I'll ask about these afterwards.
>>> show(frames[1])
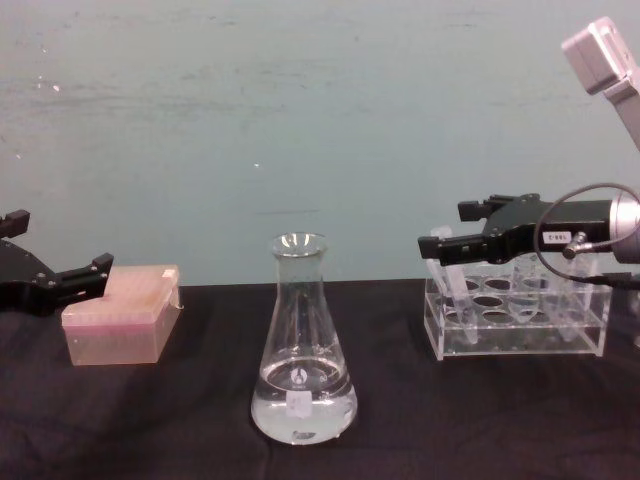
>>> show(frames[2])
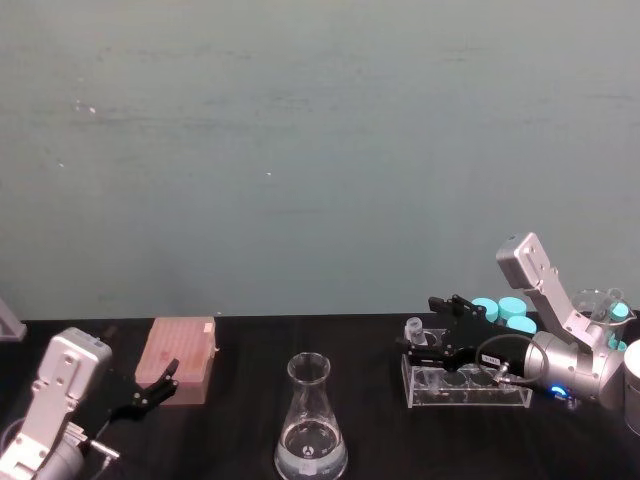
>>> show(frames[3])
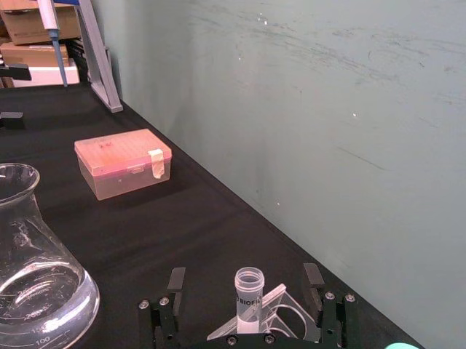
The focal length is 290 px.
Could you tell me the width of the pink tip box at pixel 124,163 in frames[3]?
about 13.3 cm
